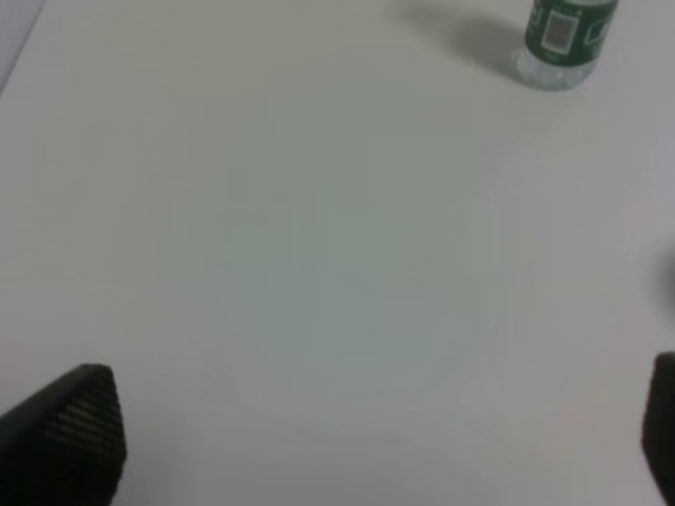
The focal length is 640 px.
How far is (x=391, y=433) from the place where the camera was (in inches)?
12.32

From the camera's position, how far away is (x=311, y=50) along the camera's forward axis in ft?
1.700

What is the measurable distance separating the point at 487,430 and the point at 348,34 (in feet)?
1.147

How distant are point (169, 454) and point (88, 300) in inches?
4.23

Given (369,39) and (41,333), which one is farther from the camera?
(369,39)

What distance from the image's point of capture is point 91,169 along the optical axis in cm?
43.1

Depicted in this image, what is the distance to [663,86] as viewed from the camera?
485 millimetres

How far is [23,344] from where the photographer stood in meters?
0.346

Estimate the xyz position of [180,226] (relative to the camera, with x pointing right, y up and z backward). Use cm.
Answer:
(-9.7, 1.4, -39.9)

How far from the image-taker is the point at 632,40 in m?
0.524

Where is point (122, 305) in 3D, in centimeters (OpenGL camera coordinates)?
(-12.0, -3.1, -36.1)

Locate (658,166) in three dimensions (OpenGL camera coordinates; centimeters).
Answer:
(21.4, 5.5, -43.1)

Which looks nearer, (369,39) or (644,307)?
(644,307)

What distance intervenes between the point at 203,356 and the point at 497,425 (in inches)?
6.06

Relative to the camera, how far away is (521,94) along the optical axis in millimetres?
480

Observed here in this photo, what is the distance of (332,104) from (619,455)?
0.298m

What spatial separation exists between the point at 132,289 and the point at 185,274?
30 mm

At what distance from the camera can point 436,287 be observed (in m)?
0.369

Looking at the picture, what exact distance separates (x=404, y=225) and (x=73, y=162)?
226 millimetres

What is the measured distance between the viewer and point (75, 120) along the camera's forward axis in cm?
46.3
